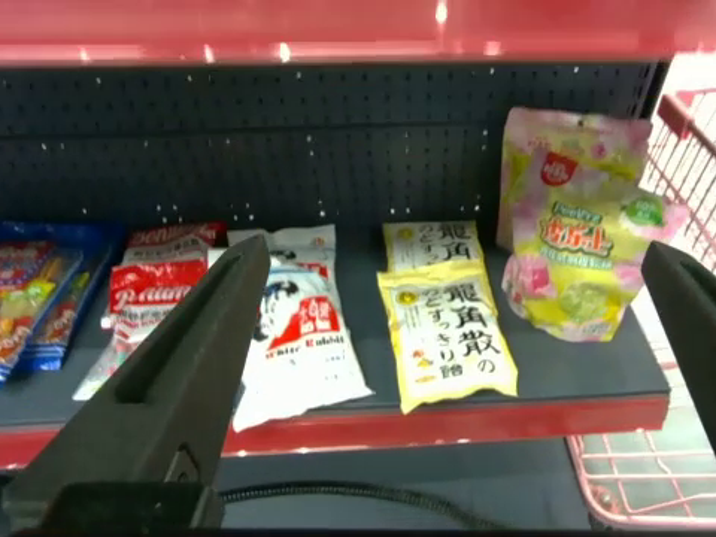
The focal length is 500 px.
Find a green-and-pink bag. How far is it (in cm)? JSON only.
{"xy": [581, 224], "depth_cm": 48.3}
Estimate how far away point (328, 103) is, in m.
0.55
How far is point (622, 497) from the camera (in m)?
0.79
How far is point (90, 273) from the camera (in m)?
0.58
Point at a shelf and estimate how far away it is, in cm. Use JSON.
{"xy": [603, 373], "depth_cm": 52.6}
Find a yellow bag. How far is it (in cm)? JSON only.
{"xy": [446, 328], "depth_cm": 53.1}
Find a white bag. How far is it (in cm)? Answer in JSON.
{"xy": [297, 336], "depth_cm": 48.8}
